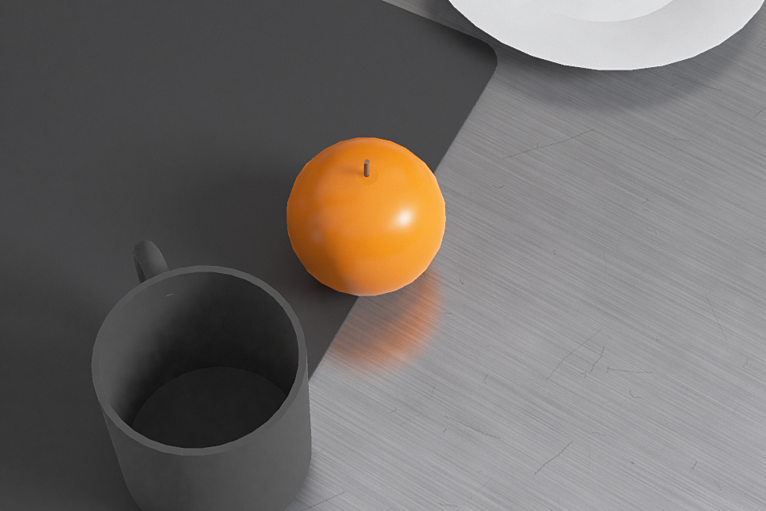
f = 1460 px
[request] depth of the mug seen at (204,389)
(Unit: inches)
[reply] I'd estimate 25.8 in.
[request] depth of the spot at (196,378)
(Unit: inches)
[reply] I'd estimate 25.9 in.
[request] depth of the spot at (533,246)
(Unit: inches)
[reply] I'd estimate 27.8 in.
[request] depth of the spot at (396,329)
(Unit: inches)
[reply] I'd estimate 26.8 in.
